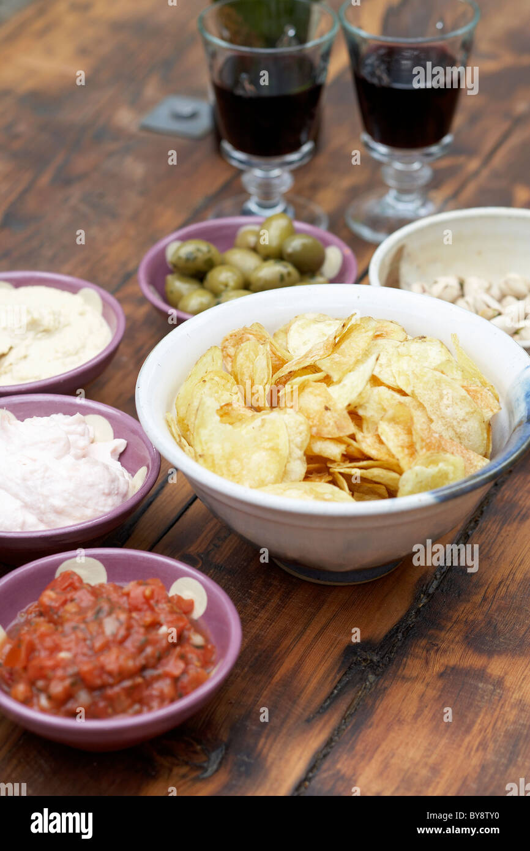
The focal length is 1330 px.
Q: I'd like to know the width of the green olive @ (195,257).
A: I'd say 0.021 meters.
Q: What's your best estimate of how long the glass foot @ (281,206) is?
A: Around 0.073 meters long.
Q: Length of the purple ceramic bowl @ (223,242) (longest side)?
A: Estimated 0.121 meters.
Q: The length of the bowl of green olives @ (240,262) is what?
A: Best guess, 0.123 meters.
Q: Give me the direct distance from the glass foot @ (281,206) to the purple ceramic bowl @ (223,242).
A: That's roughly 0.078 meters.
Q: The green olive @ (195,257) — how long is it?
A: I'd put the green olive @ (195,257) at 0.030 meters.
